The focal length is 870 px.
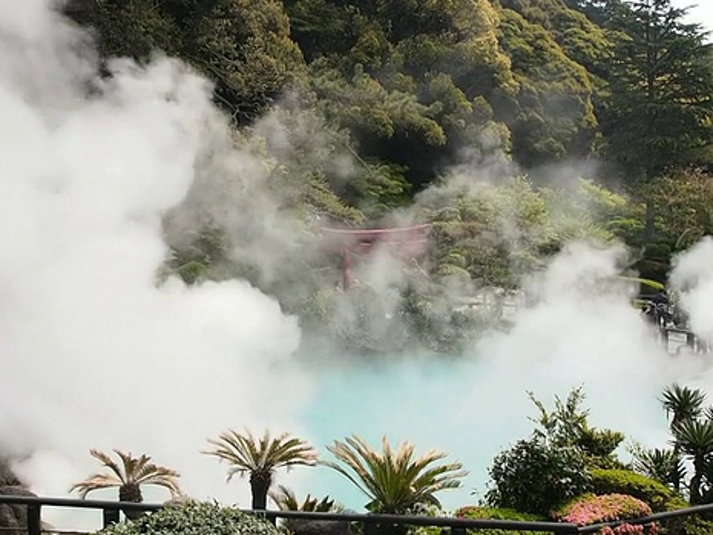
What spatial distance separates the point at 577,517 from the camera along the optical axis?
23.2 feet

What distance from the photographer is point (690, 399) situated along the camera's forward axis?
888 cm

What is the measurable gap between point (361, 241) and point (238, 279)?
343 centimetres

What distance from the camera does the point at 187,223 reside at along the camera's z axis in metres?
17.7

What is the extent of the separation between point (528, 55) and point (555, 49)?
105 centimetres

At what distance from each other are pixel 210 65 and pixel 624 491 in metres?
14.8

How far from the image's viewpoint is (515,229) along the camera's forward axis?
2054cm

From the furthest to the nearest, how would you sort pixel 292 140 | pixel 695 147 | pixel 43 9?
1. pixel 695 147
2. pixel 292 140
3. pixel 43 9

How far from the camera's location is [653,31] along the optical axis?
80.3 feet

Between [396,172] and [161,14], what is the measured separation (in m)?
6.72

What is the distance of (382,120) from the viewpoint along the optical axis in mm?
21831

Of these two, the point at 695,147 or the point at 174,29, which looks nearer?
the point at 174,29

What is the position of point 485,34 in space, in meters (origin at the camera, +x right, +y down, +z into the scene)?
(3.53, -6.39, 23.86)

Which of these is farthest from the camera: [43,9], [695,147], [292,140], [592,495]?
[695,147]

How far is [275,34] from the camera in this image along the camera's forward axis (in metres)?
21.0

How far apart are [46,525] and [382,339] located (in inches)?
359

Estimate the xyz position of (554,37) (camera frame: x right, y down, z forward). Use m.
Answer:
(6.26, -7.28, 27.46)

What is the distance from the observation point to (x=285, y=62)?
20.8 meters

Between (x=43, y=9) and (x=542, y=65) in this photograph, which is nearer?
(x=43, y=9)

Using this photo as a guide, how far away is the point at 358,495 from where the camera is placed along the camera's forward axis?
1229 cm

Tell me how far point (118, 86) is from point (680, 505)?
540 inches

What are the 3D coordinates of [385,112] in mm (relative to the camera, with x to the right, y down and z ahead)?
(733, -3894, 21938)

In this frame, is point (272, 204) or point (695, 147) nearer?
point (272, 204)
